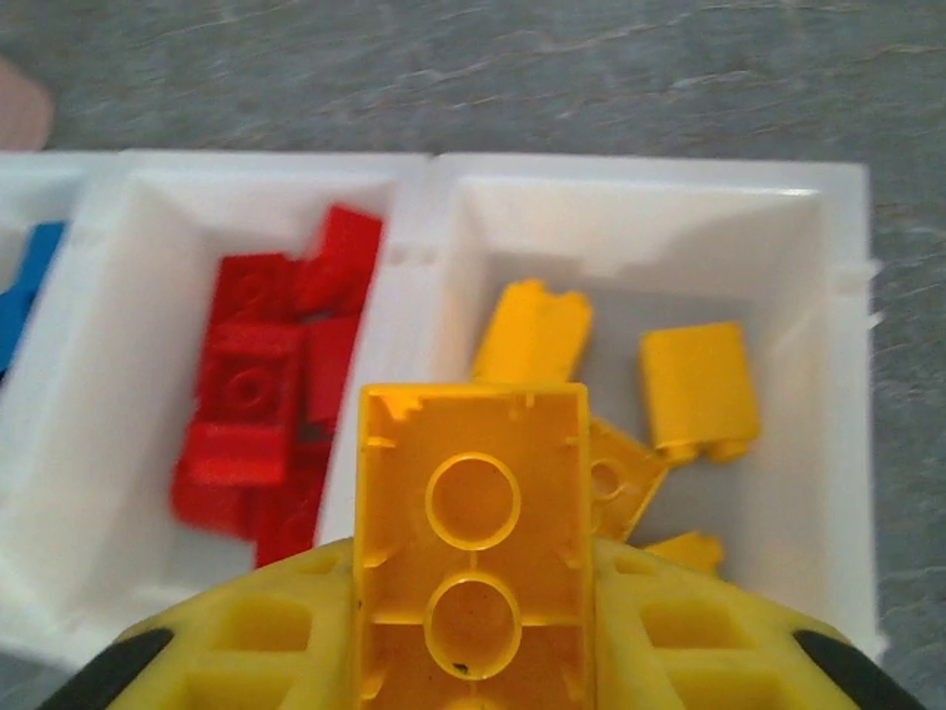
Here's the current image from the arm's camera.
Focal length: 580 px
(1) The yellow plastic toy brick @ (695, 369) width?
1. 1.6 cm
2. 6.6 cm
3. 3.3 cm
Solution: 3. 3.3 cm
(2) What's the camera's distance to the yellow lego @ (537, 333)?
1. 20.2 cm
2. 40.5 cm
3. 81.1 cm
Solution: 1. 20.2 cm
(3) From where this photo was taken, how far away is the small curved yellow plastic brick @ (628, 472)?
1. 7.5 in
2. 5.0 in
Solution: 1. 7.5 in
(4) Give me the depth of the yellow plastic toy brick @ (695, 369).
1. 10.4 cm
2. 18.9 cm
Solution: 2. 18.9 cm
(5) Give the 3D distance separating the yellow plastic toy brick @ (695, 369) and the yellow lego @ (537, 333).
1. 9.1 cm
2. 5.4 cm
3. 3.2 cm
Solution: 2. 5.4 cm
